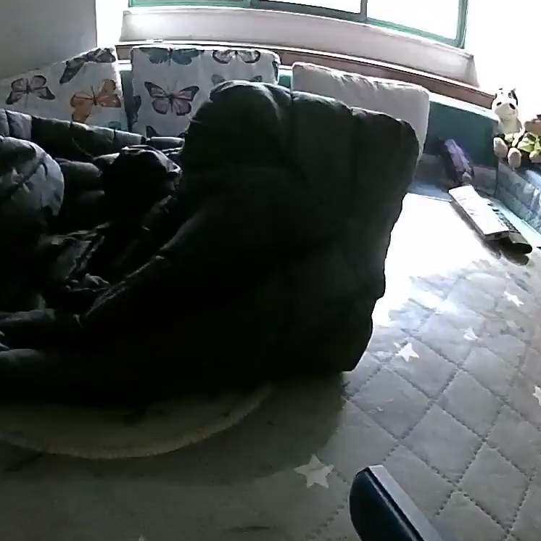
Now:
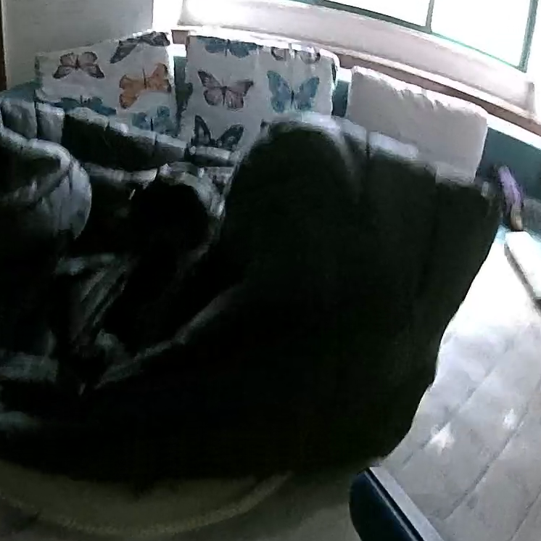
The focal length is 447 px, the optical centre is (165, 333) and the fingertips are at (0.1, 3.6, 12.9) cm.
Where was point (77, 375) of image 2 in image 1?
[70, 312]
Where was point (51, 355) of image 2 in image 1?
[44, 307]
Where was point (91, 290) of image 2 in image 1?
[73, 249]
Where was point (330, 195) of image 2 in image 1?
[262, 136]
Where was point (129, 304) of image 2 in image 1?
[107, 255]
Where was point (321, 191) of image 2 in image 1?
[255, 133]
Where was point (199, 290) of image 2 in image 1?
[166, 229]
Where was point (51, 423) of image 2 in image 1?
[52, 356]
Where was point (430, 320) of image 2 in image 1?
[365, 236]
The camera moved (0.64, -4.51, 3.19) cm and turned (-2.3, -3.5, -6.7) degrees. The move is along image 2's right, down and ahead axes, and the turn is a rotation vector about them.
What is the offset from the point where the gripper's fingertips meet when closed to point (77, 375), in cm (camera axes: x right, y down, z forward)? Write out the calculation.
Same point in image 1: (70, 312)
Lens distortion: small
With the camera's turn undone = (70, 312) rotated by (2.3, 3.5, 6.7) degrees = (102, 285)
Shift in y = 285 - 375 = -90 px
Pixels from centre = 285 - 333 = -48 px
Depth = (focal length · move down - pixels from centre · move ahead) / shift = (447 · (-4.51) - (-48) · 3.19) / (-90) = (-2015.97 - (-153.12)) / (-90) = -1862.85 / (-90) = 20.7 cm
Right of the camera = (x - centre x) · depth / focal length = (77 - 165) · 20.7 / 447 = -4.1 cm
Down from the camera = (y - centre y) · depth / focal length = (375 - 333) · 20.7 / 447 = 1.9 cm
From the fingertips = (right, down, depth) - fingertips = (-4.1, 1.9, 20.7) - (0.1, 3.6, 12.9) = (-4.2, -1.7, 7.8) cm
Between the fingers? no
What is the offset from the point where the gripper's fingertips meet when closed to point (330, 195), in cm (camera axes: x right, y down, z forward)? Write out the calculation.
Same point in image 1: (262, 136)
Lens distortion: too large to triangulate
Estimated depth ≈ 17.2 cm
Right of the camera ≈ 6.9 cm
Down from the camera ≈ -5.8 cm
From the fingertips = (right, down, depth) - fingertips = (6.9, -5.8, 17.2) - (0.1, 3.6, 12.9) = (6.8, -9.4, 4.3) cm
Between the fingers? no
